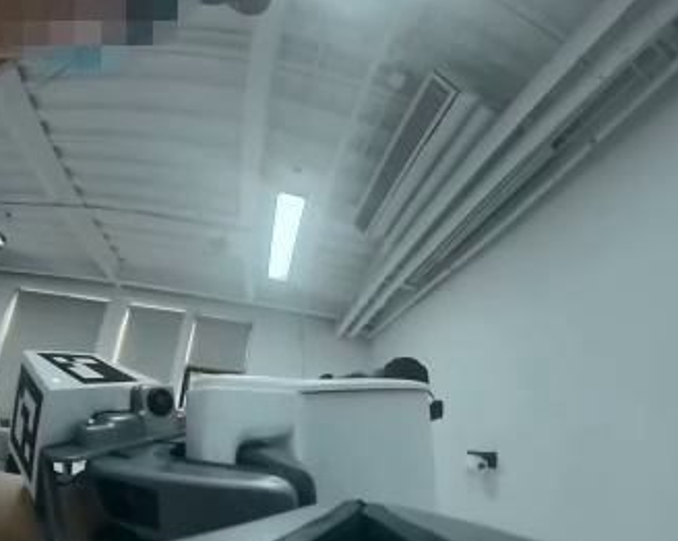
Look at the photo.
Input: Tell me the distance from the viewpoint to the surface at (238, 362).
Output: 3762 mm.
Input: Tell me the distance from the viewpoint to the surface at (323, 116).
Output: 1932 mm.
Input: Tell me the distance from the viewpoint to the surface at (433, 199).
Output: 1943 mm.
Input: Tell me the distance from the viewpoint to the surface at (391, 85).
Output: 1685 mm.
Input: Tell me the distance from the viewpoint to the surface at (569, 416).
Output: 1077 mm.
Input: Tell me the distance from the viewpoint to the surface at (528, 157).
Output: 1571 mm.
